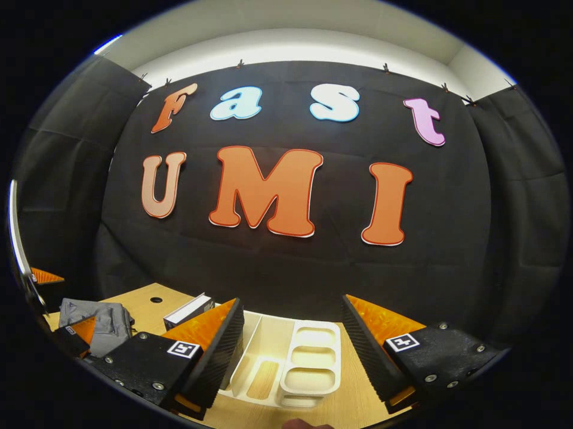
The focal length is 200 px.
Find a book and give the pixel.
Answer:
(190, 310)

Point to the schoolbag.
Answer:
(98,322)

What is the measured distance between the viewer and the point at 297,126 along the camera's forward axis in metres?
0.56

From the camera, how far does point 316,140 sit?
1.799 feet

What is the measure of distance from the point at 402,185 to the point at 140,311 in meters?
1.01

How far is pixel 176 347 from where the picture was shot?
0.06 m

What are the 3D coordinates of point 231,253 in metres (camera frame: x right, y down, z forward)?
(-0.185, 0.149, 0.614)

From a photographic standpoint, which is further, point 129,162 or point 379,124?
point 129,162

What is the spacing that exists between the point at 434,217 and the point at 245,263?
2.200 ft

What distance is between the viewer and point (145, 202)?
0.67 meters

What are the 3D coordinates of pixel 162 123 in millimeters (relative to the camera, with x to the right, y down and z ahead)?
(-576, -493, 653)

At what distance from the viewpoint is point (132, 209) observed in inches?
26.79

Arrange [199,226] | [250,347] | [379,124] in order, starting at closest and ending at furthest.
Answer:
[250,347], [379,124], [199,226]

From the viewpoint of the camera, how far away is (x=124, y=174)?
2.250ft

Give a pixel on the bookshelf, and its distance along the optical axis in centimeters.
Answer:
[313, 357], 24.9 centimeters

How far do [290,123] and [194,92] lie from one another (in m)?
0.53

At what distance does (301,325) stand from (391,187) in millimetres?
494

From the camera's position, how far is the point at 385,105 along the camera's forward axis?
1.671ft

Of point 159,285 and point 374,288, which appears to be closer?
point 374,288

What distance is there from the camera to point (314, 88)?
549 millimetres
